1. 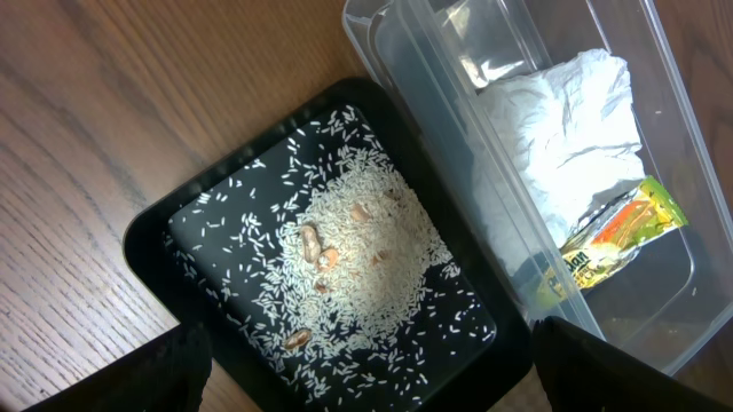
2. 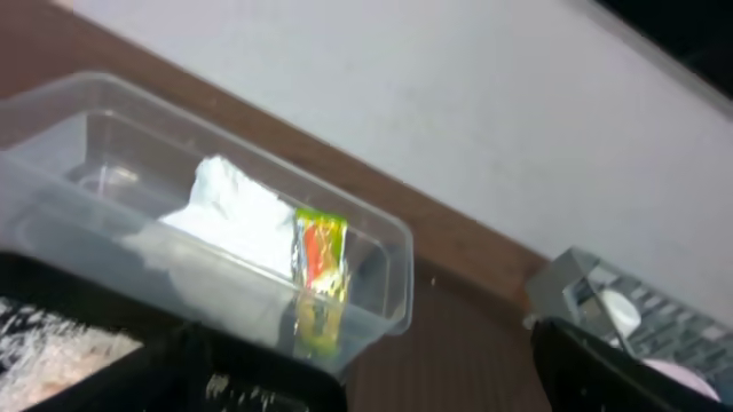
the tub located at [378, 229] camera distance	379 mm
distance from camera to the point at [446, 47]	544 mm
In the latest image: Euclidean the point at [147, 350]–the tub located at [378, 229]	309 mm
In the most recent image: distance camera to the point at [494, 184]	666 mm
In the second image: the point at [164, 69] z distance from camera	563 mm
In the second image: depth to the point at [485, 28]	526 mm
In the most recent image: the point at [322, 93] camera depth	597 mm
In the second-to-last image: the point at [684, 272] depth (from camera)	297 mm
